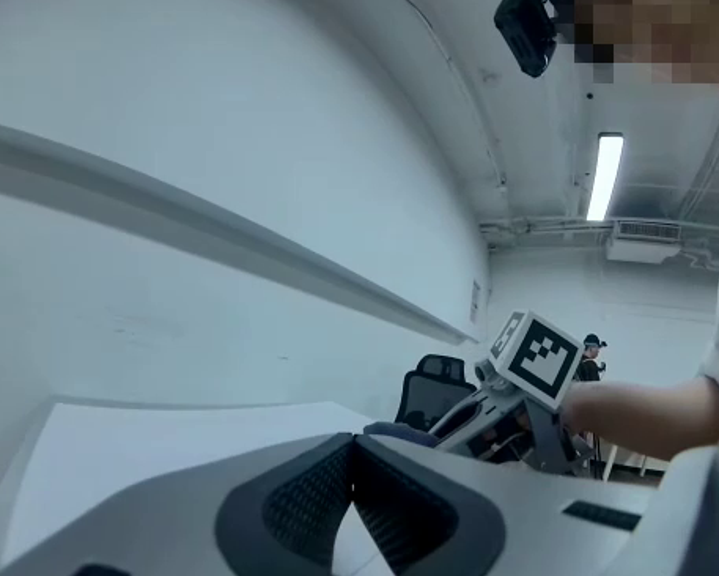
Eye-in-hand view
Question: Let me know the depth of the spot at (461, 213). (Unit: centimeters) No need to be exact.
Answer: 258 cm

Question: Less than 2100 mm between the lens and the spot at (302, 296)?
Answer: Yep

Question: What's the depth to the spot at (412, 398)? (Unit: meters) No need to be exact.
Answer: 1.46 m

